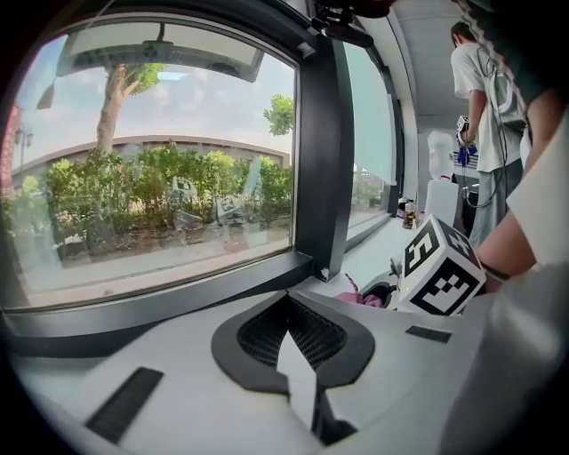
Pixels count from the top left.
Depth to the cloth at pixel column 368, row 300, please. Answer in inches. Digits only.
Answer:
7.0
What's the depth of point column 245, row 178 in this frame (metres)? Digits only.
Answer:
0.270
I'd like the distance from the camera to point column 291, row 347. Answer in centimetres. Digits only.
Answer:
16.1
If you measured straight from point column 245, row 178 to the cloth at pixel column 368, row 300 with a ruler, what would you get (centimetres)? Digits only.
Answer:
32.2
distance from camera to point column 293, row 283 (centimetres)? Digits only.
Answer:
29.5
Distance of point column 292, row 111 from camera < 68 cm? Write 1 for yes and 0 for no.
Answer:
1
